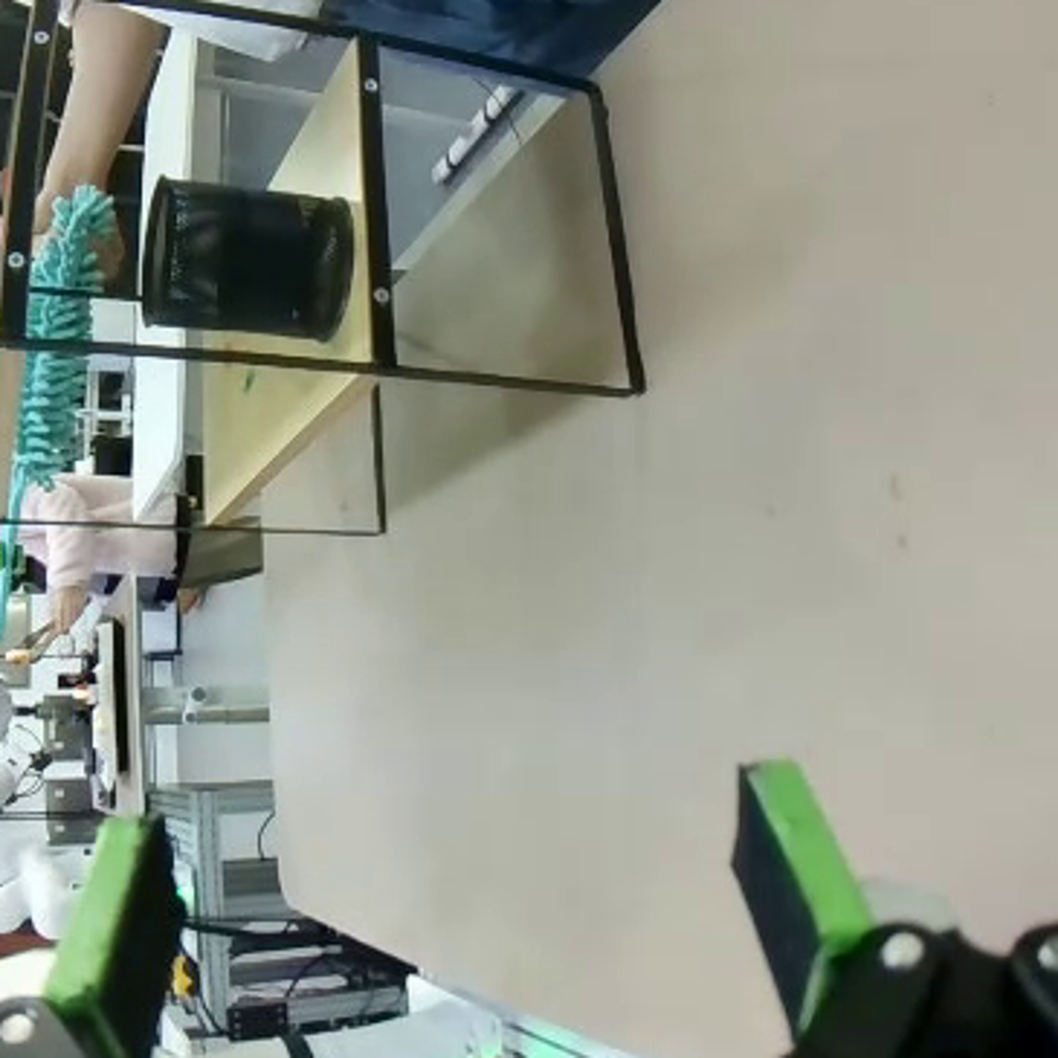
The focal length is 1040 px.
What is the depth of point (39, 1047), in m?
0.09
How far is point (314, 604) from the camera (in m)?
1.10
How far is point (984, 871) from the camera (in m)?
0.34
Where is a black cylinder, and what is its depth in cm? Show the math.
Pixel: (236, 259)
Edge pixels: (242, 331), (255, 192)
Span in pixels = sqrt((255 - 242)^2 + (331 - 192)^2) = 140 px
Physical span: about 7.8 cm
Depth = focal length * physical span / span in pixels = 1040 * 7.8 / 140 = 57.9 cm
